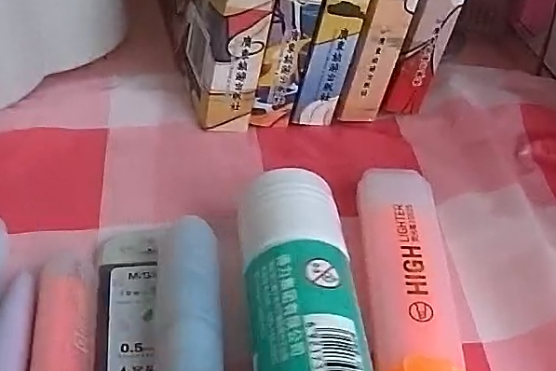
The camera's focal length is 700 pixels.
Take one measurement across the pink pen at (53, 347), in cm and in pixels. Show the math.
Actual span ≈ 1.6 cm
Edge pixels: (33, 346), (91, 351)
Span in pixels = √((91 − 33)² + (351 − 346)²) = 58 px
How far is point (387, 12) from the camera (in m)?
0.226
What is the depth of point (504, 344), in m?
0.184
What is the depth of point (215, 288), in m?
0.183
